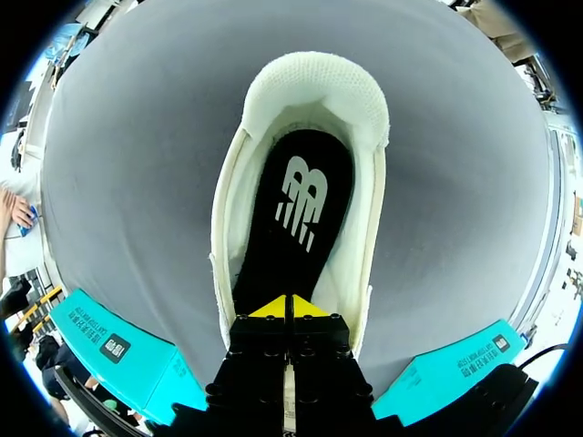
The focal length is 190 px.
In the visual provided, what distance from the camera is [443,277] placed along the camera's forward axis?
7.01 inches

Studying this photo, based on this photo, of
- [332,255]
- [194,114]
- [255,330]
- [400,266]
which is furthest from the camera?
[400,266]

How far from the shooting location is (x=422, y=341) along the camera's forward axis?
20.9 cm

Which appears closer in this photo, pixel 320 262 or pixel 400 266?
pixel 320 262

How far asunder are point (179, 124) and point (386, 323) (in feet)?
1.062

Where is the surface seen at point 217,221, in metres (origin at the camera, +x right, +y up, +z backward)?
(-0.034, 0.001, -0.085)

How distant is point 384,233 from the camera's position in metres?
0.167

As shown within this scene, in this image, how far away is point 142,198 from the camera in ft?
0.551

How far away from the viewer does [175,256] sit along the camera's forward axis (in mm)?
183

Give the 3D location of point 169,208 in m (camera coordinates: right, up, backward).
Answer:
(-0.123, 0.014, -0.170)

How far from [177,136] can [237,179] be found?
0.128 meters

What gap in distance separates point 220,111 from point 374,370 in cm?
41.1

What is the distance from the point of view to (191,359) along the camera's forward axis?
234 millimetres

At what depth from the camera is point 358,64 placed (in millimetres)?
127

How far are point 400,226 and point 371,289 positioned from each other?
70 mm

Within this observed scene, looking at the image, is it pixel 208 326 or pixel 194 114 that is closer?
pixel 194 114

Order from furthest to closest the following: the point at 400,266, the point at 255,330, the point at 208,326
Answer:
1. the point at 208,326
2. the point at 400,266
3. the point at 255,330

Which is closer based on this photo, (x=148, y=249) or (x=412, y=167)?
(x=412, y=167)

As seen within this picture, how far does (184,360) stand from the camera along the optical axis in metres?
0.234

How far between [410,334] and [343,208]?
0.237m

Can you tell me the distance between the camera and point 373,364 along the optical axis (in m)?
0.221

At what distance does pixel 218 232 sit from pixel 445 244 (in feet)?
0.751

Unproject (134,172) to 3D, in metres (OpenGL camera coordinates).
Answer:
(-0.178, 0.057, -0.161)
